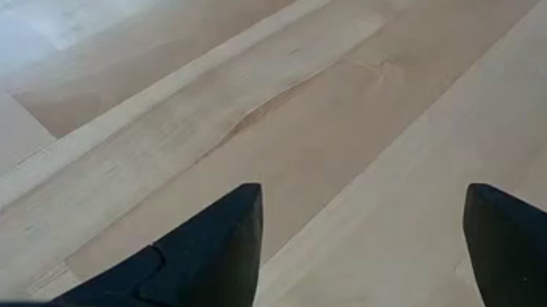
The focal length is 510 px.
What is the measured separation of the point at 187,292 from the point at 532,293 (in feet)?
0.172

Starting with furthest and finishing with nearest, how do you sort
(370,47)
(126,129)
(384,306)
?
(370,47) → (126,129) → (384,306)

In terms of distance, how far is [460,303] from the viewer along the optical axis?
6.43 inches

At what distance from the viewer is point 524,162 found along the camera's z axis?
20.3cm

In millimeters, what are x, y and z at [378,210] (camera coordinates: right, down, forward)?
(39, 21, 186)

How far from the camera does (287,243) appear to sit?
17.7 cm

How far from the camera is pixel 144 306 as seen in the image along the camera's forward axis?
0.061 metres

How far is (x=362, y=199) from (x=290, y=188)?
0.027 meters

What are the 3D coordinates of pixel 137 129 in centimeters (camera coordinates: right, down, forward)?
(-5.5, -1.0, 20.9)

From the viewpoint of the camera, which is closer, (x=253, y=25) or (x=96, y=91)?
(x=96, y=91)

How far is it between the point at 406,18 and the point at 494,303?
20.5cm

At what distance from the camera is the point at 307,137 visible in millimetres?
209

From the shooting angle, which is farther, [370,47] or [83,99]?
[370,47]

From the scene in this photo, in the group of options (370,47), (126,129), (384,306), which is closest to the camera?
(384,306)

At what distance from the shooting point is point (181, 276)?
68 mm

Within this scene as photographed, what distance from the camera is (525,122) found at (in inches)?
8.59

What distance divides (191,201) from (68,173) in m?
0.048

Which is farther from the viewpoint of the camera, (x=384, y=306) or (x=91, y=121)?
(x=91, y=121)

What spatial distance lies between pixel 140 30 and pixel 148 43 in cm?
1.1

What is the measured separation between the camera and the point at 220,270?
78 mm

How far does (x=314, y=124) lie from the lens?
214 millimetres

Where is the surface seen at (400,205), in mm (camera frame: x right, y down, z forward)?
(47, 19, 188)

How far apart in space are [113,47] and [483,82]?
177 mm
